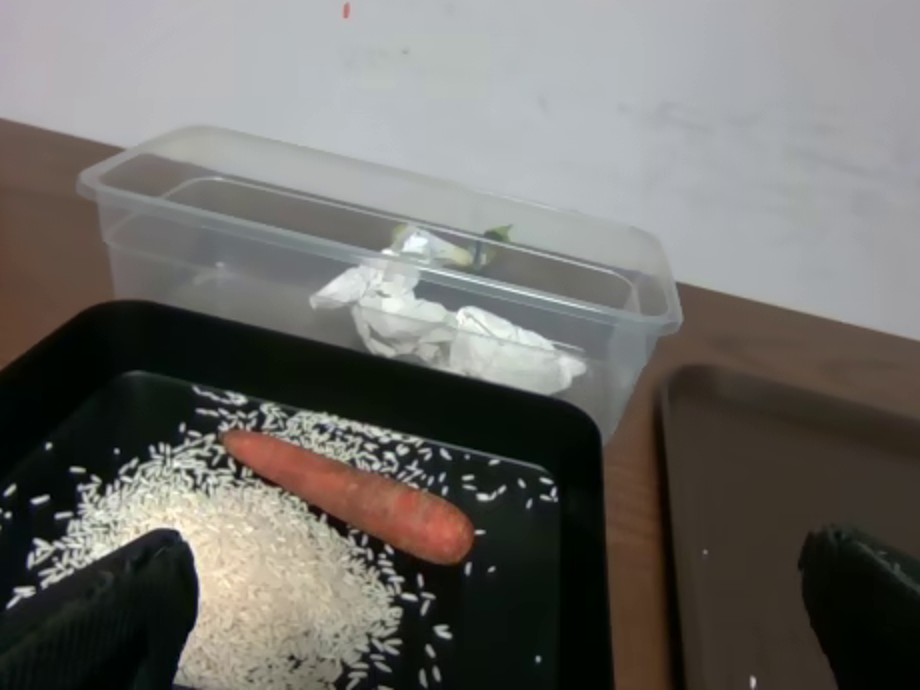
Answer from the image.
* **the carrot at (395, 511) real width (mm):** 22
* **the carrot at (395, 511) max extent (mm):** 127
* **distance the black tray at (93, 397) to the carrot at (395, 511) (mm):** 178
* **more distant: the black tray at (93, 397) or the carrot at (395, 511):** black tray
